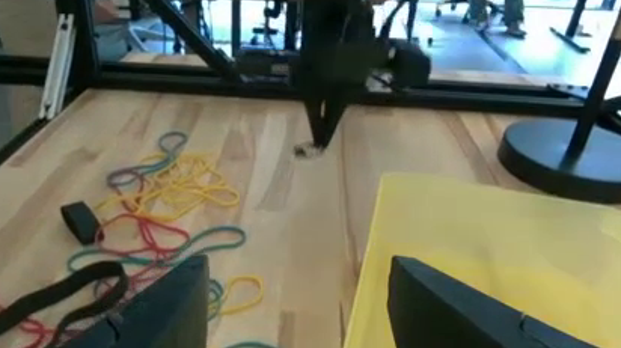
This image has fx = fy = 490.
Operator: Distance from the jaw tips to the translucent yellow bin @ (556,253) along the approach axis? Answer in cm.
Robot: 25.8 centimetres
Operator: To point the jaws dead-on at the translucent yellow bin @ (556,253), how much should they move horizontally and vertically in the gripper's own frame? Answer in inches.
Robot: 9.0 inches to the right / 4.9 inches down
